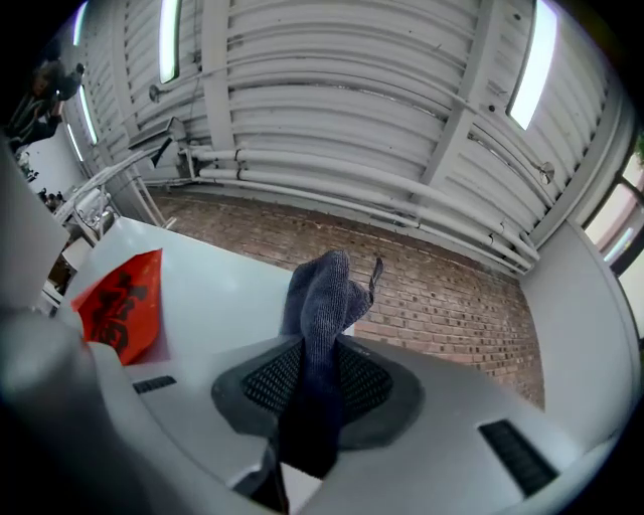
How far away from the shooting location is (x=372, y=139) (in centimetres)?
100.9

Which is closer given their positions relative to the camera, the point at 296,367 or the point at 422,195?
the point at 296,367

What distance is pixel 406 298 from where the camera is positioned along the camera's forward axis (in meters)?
0.85

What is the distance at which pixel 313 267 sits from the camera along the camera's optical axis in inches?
4.79

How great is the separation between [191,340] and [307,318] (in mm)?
116

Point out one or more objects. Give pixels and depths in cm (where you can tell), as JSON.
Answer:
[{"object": "sticker", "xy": [122, 302]}, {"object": "cloth", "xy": [319, 341], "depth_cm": 9.3}]

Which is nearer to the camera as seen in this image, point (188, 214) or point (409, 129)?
point (409, 129)

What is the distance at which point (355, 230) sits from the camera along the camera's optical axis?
1173 millimetres

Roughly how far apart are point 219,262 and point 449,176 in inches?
67.67

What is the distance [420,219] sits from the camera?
1.09 metres

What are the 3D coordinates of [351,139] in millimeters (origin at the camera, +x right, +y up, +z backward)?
(260, 1005, -1051)

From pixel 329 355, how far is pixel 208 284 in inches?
5.54

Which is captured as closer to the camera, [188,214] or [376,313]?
[376,313]

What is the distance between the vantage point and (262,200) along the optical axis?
1.29 meters

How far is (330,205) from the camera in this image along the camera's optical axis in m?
1.28

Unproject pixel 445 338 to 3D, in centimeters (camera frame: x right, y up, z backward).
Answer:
(75.2, -47.0, -70.2)

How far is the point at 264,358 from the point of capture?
0.228 feet

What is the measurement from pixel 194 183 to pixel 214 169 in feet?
1.97
